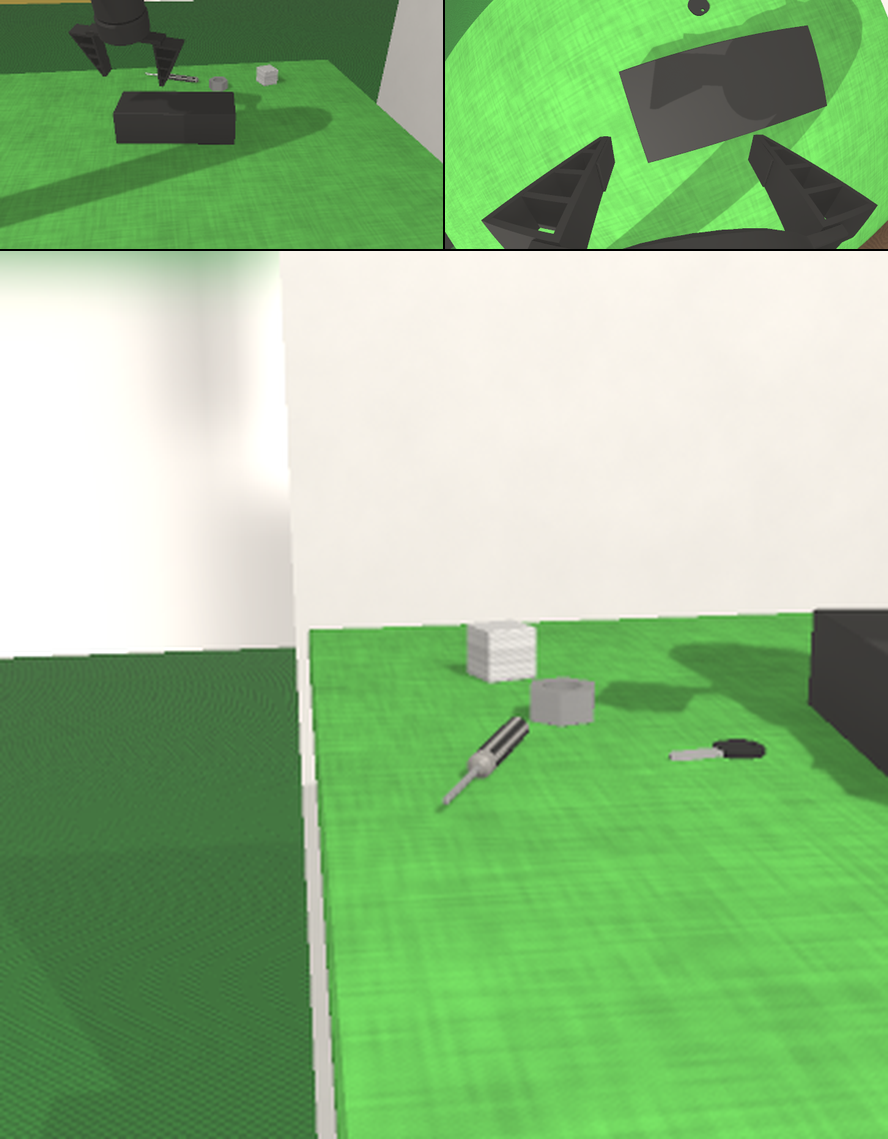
nearest pick (the spot at pixel (727,168), the box at (723,90)) - The box at (723,90).
camera-to-spot at pixel (533,176) distance - 23.3 cm.
the spot at pixel (640,128) camera distance - 16.4 cm.
the spot at pixel (569,38) camera range - 20.3 cm.
depth at the spot at pixel (462,17) - 96.9 cm.
the spot at pixel (850,107) distance from lens - 20.2 cm.
